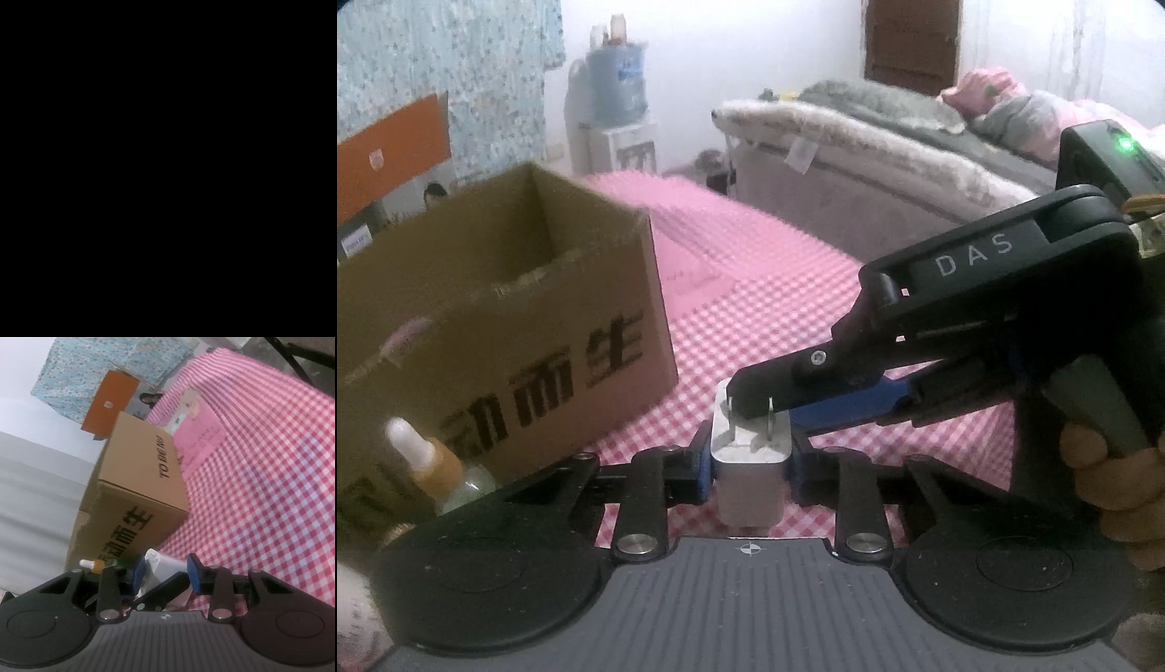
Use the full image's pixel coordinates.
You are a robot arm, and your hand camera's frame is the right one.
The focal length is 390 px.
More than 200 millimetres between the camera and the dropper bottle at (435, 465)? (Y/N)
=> N
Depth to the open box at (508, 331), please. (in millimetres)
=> Roughly 129 millimetres.
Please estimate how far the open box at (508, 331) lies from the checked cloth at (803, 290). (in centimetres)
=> It comes to 21.8 centimetres.
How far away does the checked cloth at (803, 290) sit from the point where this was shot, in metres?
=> About 0.297 metres from the camera.
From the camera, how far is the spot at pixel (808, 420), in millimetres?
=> About 157 millimetres from the camera.
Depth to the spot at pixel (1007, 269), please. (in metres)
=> About 0.072 metres.
